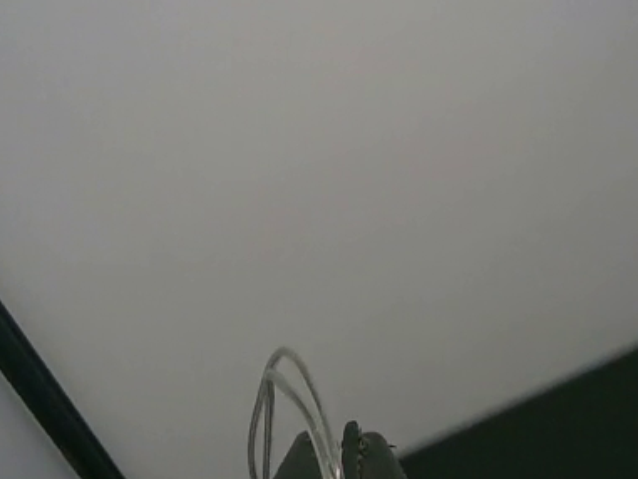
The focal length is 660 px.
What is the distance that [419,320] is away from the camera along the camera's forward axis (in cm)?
76.8

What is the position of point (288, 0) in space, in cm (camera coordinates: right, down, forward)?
(-2.9, -22.9, 62.9)

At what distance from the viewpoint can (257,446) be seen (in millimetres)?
798

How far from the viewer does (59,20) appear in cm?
60.8

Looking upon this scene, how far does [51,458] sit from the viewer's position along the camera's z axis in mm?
701

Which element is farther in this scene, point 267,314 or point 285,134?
point 267,314

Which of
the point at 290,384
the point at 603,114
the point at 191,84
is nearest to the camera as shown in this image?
the point at 191,84

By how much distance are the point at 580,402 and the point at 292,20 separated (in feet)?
1.80

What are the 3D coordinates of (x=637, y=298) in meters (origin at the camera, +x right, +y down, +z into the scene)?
(0.396, 0.074, 0.801)

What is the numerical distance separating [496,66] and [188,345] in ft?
1.48

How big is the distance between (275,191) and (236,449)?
32.4cm

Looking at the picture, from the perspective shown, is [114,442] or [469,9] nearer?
[469,9]

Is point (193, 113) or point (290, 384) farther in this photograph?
point (290, 384)

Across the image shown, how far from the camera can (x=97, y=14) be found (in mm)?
611

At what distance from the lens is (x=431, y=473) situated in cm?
77.5

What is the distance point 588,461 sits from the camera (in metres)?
0.70

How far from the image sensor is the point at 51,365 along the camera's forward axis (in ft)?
2.37

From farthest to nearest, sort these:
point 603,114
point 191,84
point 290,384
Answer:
point 290,384 → point 603,114 → point 191,84

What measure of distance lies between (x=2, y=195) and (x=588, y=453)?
2.198 ft

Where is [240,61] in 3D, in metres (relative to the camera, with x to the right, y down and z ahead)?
(-0.076, -0.174, 0.642)

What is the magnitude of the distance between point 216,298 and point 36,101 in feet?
0.88

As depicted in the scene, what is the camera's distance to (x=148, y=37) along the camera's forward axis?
62.3 cm

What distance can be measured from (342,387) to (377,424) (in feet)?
0.24
